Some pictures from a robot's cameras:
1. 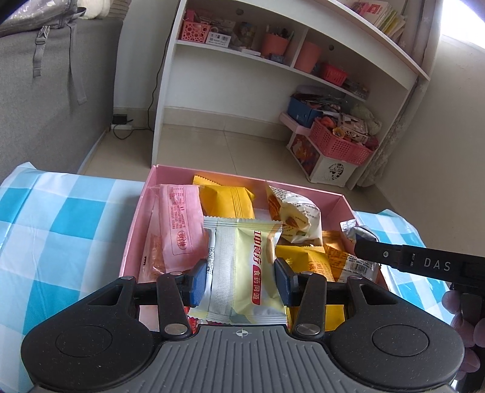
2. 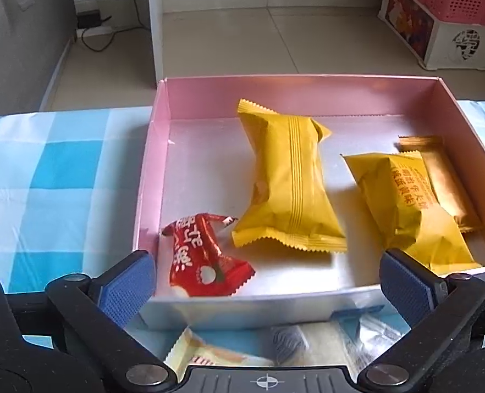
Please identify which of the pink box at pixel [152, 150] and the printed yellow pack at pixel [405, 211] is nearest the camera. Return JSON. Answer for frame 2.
{"result": "printed yellow pack"}

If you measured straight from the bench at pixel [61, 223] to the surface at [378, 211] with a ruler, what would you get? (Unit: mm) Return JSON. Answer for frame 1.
{"result_mm": 1222}

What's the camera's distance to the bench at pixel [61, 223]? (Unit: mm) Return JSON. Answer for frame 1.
{"result_mm": 183}

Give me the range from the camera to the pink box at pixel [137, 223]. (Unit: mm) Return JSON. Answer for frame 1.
{"result_mm": 179}

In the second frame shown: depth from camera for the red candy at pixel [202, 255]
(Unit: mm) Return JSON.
{"result_mm": 236}

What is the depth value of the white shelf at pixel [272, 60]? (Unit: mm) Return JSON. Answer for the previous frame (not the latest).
{"result_mm": 786}

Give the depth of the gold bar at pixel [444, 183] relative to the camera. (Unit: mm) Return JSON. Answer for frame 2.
{"result_mm": 295}

